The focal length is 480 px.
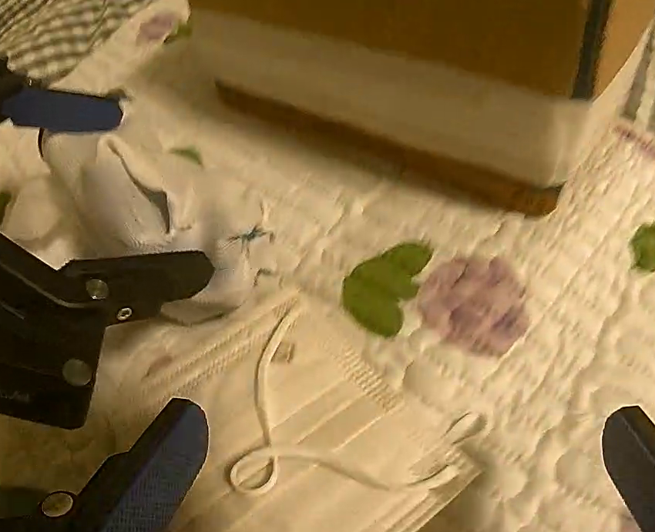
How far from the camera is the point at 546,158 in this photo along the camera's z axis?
16.2 cm

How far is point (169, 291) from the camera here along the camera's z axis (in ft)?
0.465

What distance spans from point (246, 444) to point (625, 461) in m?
0.104

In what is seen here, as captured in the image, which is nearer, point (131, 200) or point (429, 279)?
point (131, 200)

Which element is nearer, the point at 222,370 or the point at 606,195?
the point at 222,370

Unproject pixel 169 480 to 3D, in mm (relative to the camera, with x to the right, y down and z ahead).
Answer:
(-34, 44, 88)

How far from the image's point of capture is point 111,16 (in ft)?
1.257

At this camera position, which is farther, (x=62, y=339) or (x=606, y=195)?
(x=606, y=195)

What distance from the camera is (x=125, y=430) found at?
0.474ft

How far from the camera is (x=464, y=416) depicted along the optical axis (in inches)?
5.78

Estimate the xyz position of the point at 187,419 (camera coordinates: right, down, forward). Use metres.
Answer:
(-0.032, 0.034, 0.099)

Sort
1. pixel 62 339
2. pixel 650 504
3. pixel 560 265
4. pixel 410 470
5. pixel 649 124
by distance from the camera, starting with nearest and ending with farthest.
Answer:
pixel 650 504, pixel 62 339, pixel 410 470, pixel 560 265, pixel 649 124

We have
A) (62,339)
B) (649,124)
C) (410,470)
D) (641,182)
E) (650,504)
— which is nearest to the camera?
(650,504)

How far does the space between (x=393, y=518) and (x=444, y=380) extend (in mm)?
53

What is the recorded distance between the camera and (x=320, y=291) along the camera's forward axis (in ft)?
0.615

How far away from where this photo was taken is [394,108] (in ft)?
0.614

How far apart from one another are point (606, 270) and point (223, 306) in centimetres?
15.5

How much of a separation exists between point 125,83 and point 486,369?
0.311 meters

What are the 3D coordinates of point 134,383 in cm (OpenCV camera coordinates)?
(-6.8, 4.0, 15.3)

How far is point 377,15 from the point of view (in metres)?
0.157

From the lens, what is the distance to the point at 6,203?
0.258m

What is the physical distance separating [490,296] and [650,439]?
99 mm

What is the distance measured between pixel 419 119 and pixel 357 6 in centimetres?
5.3
